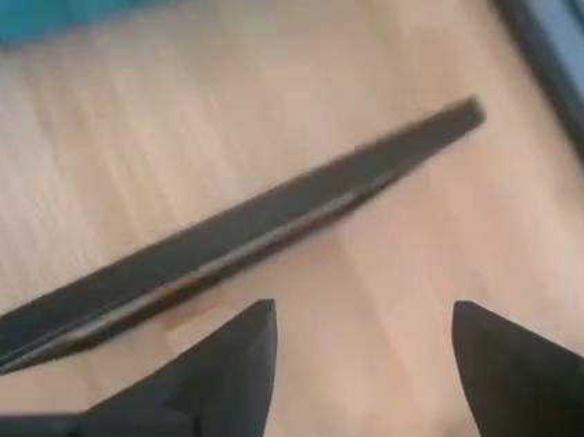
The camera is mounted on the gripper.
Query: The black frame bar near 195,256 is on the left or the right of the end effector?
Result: Left, as far as I can tell.
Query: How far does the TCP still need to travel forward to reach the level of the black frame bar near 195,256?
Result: Estimated 4.2 centimetres.
